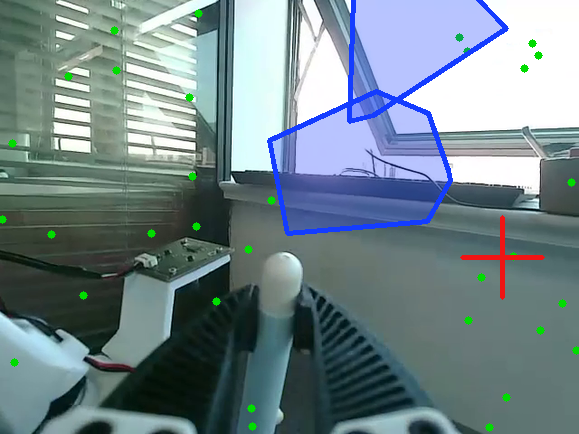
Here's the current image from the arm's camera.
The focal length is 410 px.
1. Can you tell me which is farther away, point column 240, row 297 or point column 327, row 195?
point column 327, row 195
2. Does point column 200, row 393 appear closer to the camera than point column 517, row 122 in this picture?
Yes
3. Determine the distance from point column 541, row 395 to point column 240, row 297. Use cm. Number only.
45.6
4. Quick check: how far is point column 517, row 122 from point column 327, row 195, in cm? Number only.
55.4
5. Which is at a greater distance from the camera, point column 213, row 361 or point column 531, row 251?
point column 531, row 251
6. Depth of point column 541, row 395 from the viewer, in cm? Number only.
43.8
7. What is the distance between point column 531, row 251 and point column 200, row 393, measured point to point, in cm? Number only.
43.9
